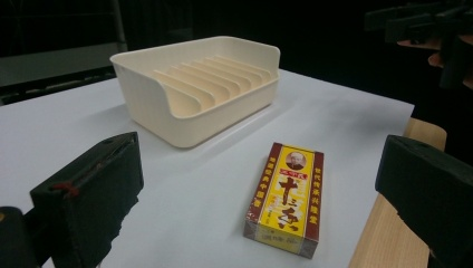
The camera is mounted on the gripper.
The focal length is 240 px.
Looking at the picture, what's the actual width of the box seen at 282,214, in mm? 57 mm
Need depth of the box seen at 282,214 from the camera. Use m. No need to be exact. 0.20 m
